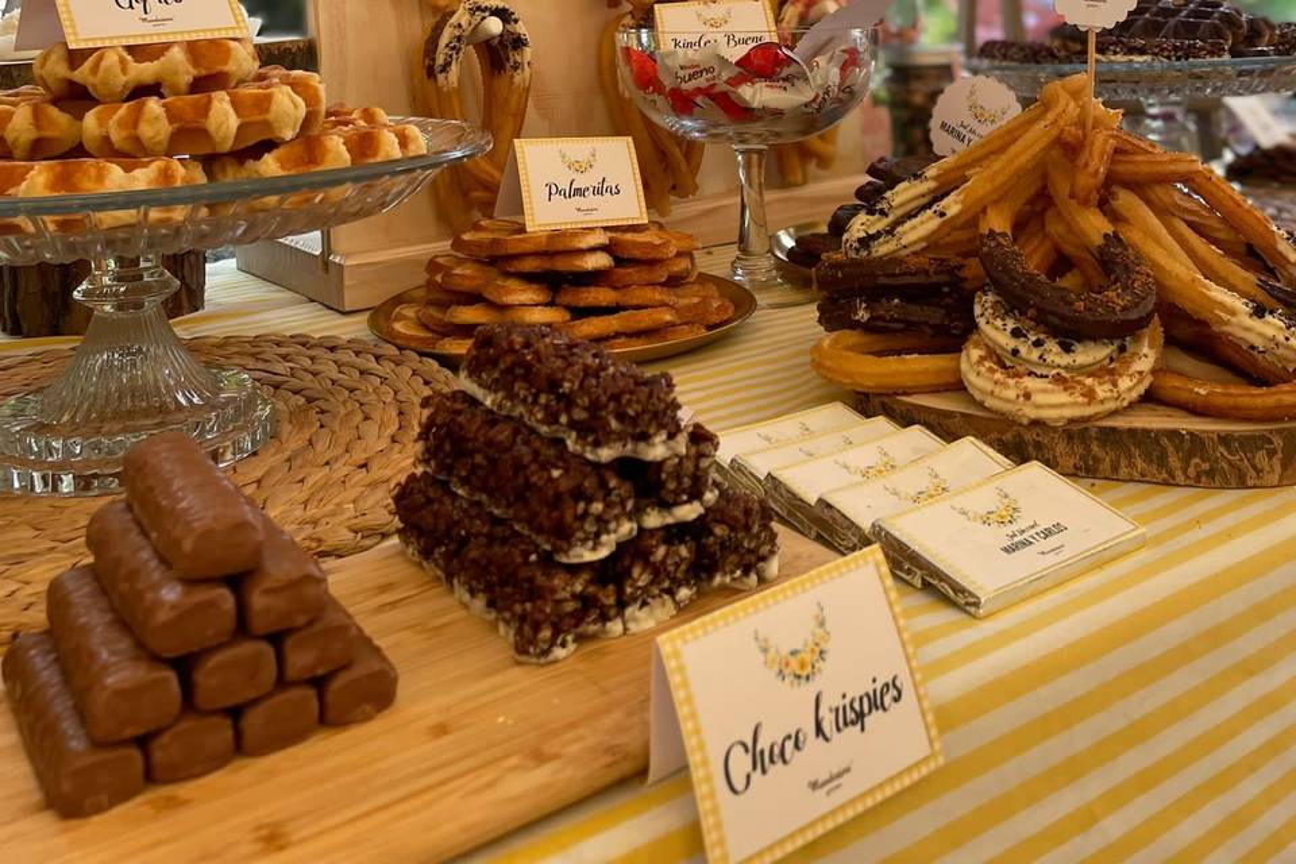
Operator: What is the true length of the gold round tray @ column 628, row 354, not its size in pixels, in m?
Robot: 0.265
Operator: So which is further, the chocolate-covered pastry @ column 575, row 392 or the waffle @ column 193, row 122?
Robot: waffle
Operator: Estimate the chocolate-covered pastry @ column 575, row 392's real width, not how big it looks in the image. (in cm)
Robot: 4.2
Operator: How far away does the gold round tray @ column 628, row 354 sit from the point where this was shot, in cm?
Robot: 119.9
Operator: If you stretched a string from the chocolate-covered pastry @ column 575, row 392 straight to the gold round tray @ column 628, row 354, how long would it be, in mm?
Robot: 404
